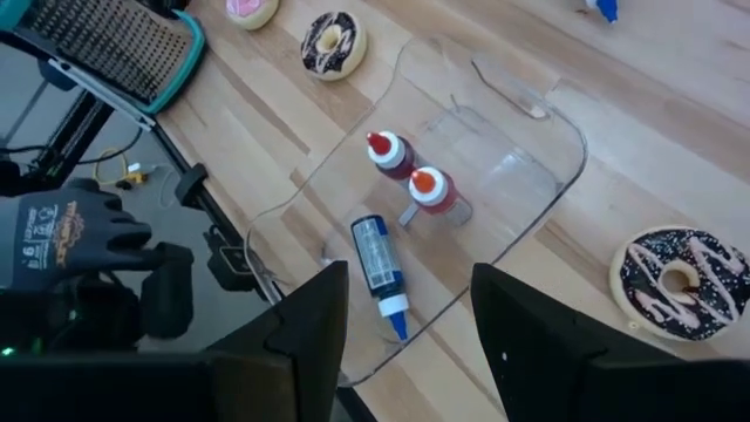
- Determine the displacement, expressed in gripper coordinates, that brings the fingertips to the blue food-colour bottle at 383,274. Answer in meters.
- In the end effector's own frame, reaching the blue food-colour bottle at 383,274 takes a move of 0.004 meters to the left, 0.123 meters down and 0.218 meters forward.
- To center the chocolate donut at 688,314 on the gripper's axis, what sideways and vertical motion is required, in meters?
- Aligning the claw with the chocolate donut at 688,314 in the end effector's frame takes 0.208 meters to the right and 0.104 meters down.
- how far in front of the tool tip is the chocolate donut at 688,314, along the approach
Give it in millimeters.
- Approx. 128 millimeters.
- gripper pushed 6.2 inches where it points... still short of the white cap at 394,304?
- Yep.
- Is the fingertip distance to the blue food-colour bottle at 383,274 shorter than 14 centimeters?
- Nope.
